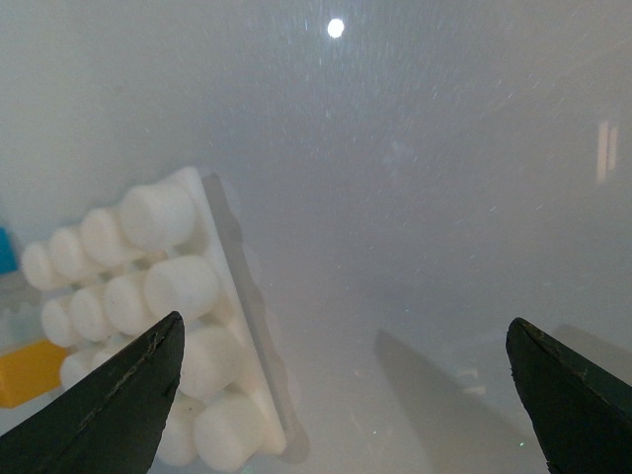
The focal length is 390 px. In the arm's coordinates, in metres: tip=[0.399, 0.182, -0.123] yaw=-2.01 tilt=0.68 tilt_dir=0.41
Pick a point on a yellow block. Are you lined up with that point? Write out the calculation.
Yellow block: pixel (30, 369)
Going straight down, the gripper lands at: (398, 300)
Error right in the picture: about -0.206 m
Error up in the picture: about -0.065 m
Picture right, in the arm's axes = (cos(yaw), sin(yaw)) = (cos(-2.01), sin(-2.01)) = (-0.425, -0.905)
Picture up, in the arm's axes = (-sin(yaw), cos(yaw)) = (0.905, -0.425)
Move = error right * picture right + error up * picture up = -0.206 * (-0.425, -0.905) + (-0.065) * (0.905, -0.425) = (0.029, 0.214) m
Goal = tip + move = (0.399, 0.182) + (0.029, 0.214) = (0.428, 0.396) m
Length of the move = sqrt(0.029^2 + 0.214^2) = 0.216 m
Lined up (within 0.02 m)? 0.216 >= 0.02, so no
